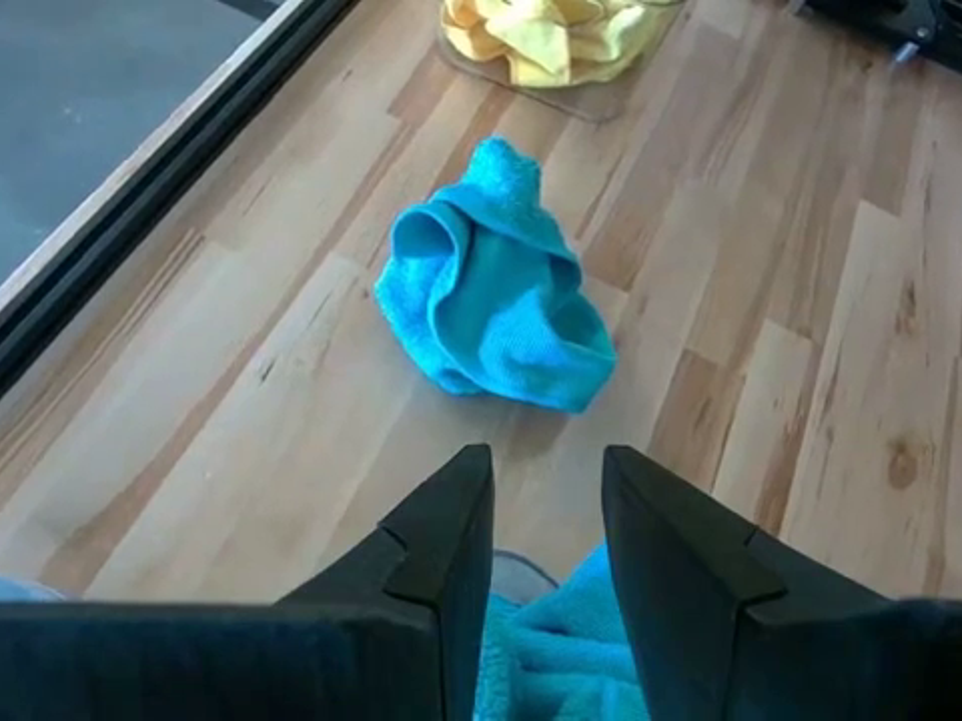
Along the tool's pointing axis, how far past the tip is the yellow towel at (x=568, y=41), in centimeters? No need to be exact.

39

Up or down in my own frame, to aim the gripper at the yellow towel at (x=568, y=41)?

up

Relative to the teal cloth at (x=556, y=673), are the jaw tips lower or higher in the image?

higher

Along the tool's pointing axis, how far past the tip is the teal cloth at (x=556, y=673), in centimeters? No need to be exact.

9

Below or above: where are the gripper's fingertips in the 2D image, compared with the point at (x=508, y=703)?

above

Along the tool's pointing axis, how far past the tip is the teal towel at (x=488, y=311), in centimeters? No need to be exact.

23

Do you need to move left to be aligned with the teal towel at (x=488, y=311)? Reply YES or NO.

YES

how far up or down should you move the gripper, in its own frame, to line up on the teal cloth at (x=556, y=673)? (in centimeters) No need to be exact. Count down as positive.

13

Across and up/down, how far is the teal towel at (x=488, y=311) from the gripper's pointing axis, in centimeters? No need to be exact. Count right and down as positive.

[-1, 3]

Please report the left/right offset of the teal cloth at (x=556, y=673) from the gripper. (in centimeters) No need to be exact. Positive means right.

1

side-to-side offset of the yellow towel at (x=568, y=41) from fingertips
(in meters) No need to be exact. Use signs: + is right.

0.04

